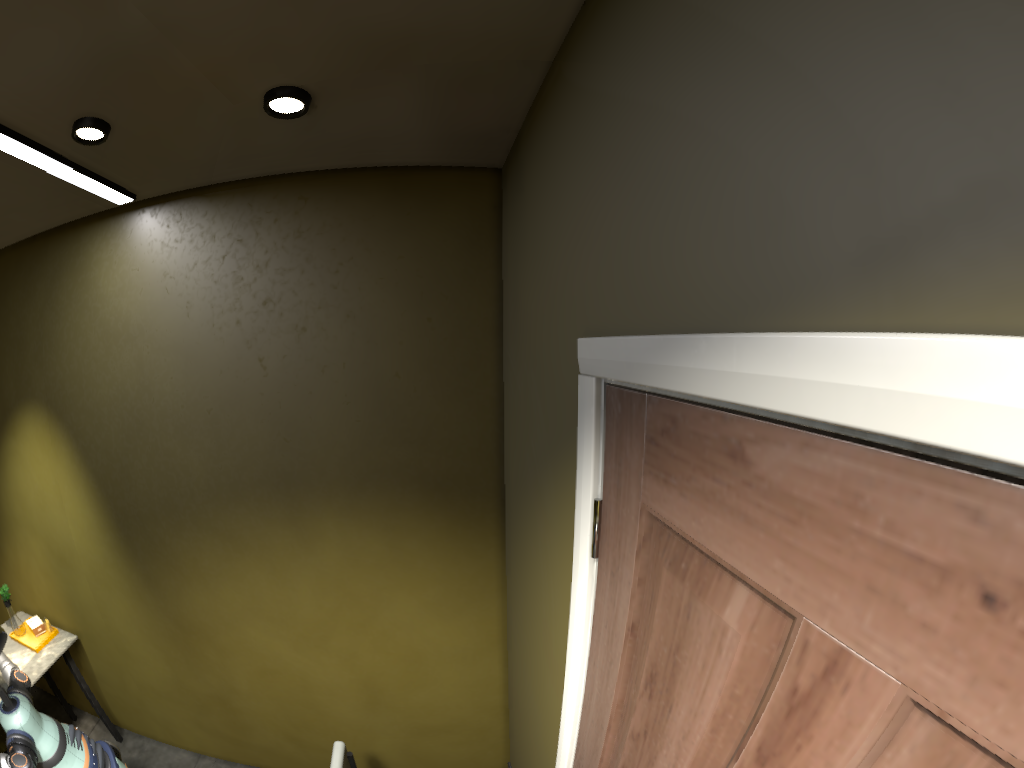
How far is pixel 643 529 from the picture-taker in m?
0.423

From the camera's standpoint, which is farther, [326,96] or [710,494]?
[326,96]

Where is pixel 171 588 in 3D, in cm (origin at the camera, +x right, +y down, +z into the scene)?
(-128.5, 77.2, 104.3)

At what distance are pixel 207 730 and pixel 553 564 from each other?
2.076m

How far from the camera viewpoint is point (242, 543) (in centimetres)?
109.9

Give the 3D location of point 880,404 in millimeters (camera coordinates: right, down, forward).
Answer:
(179, 10, 144)

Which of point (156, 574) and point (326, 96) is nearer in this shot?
point (326, 96)

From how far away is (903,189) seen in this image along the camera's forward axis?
12.1 centimetres

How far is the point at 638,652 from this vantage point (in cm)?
42.5

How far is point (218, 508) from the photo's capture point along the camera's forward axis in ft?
3.525

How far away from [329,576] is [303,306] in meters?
0.866

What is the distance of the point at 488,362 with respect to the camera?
1.212 metres

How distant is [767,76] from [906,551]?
30.5cm

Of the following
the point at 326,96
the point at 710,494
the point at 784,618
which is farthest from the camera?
the point at 326,96

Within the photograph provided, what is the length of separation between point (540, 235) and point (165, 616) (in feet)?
6.233

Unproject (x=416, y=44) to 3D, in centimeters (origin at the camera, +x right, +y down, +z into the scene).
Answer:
(-17.2, -61.3, 55.4)

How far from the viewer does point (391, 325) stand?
1.146 metres

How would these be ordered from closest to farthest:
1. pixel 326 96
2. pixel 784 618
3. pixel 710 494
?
pixel 784 618 → pixel 710 494 → pixel 326 96

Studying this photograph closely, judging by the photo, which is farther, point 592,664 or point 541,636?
point 541,636

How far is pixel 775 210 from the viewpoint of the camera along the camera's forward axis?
21.7 cm

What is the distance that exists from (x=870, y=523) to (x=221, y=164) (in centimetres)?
144.6

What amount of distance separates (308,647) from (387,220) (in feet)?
4.918

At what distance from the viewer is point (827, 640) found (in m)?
0.166
